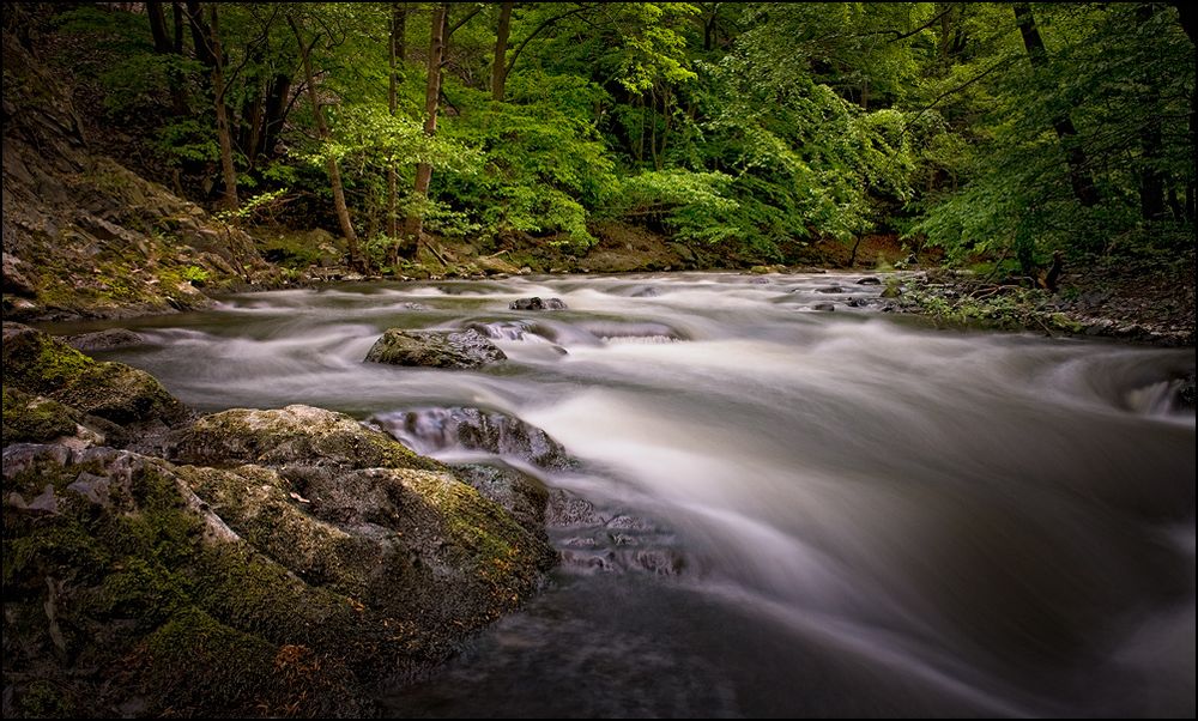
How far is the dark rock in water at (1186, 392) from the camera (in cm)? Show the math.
Opposite edges: (1190, 369), (1190, 410)
Physical size ≈ 27.9 cm
Apparent size = 410 - 369 = 41 px
Focal length ≈ 620 px
Depth = focal length · physical size / apparent size = 620 · 27.9 / 41 = 421.9 cm
